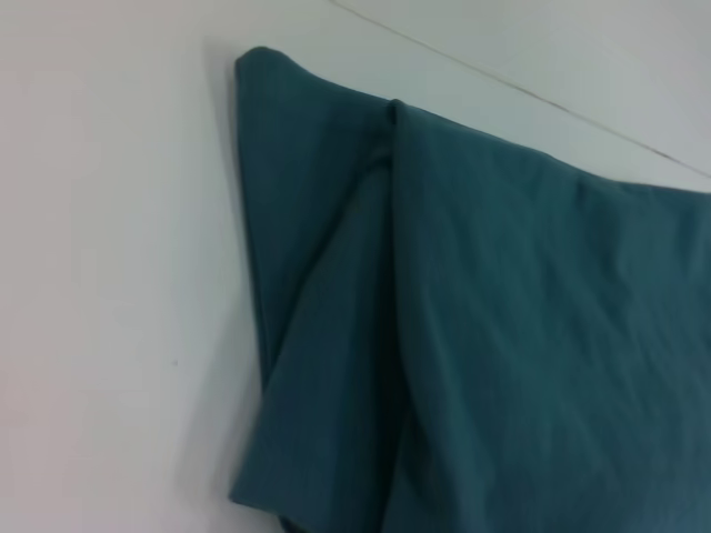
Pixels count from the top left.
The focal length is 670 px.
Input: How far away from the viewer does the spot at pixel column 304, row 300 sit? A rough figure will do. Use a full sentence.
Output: From the lens, the spot at pixel column 304, row 300 is about 22 centimeters away.
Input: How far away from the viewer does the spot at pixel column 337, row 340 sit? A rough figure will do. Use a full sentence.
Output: From the lens, the spot at pixel column 337, row 340 is about 21 centimeters away.
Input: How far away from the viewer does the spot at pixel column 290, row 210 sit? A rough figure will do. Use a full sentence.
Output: From the lens, the spot at pixel column 290, row 210 is about 23 centimeters away.
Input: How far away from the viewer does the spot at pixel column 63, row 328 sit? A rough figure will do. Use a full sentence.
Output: From the lens, the spot at pixel column 63, row 328 is about 18 centimeters away.
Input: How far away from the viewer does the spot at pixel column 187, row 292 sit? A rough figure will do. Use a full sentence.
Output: From the lens, the spot at pixel column 187, row 292 is about 21 centimeters away.
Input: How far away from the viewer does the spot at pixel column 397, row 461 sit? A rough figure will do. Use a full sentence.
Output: From the lens, the spot at pixel column 397, row 461 is about 20 centimeters away.
